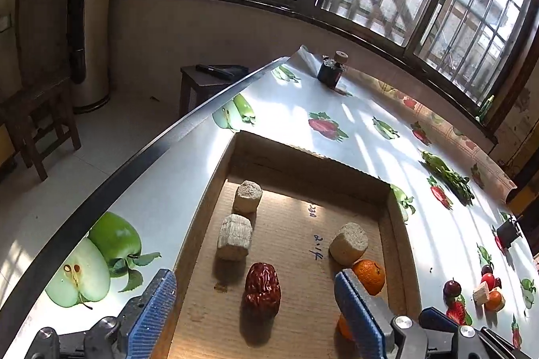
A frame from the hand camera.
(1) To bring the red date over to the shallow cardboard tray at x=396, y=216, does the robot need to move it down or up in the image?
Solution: up
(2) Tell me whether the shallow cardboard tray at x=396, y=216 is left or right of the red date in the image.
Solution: right
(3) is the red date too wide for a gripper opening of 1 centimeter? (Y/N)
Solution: Y
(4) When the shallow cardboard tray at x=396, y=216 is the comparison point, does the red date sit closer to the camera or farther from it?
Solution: closer
